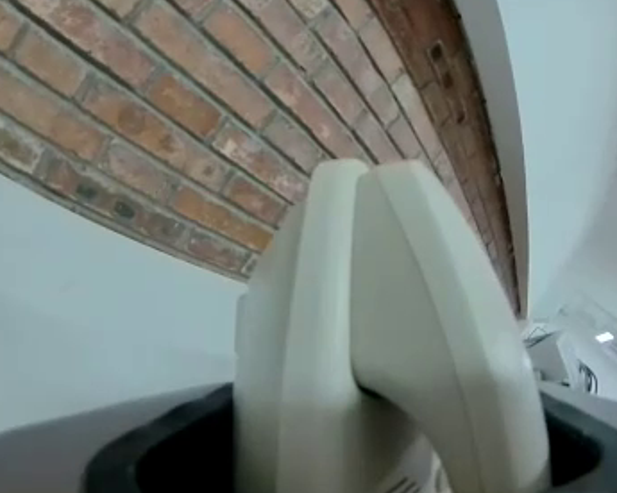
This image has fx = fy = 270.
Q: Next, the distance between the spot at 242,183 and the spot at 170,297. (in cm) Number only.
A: 20.5
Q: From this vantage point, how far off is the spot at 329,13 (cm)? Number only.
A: 34.6
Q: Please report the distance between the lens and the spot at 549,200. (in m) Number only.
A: 0.785
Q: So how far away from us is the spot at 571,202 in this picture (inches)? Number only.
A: 38.4
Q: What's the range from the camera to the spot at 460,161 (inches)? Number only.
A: 25.4
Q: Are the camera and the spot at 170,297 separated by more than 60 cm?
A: no
